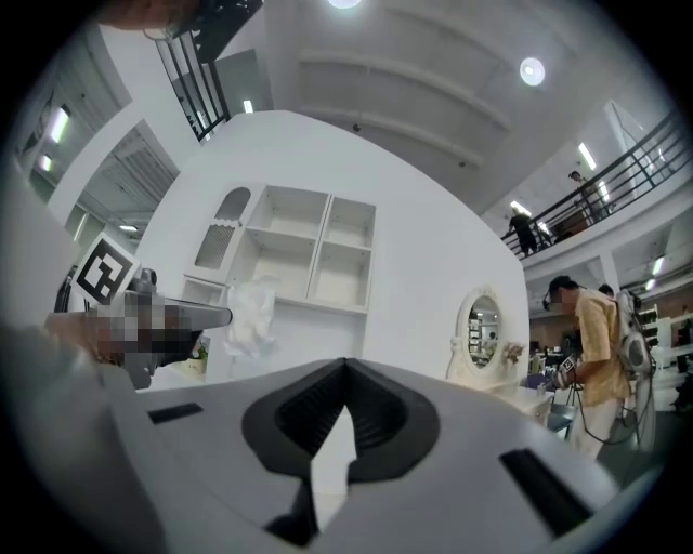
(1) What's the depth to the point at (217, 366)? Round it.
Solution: about 0.62 meters
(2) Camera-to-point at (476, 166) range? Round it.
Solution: about 3.54 meters
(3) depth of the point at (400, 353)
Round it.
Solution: about 0.93 meters
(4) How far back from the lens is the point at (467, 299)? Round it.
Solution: about 1.08 meters
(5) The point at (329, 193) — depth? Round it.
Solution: about 0.88 meters
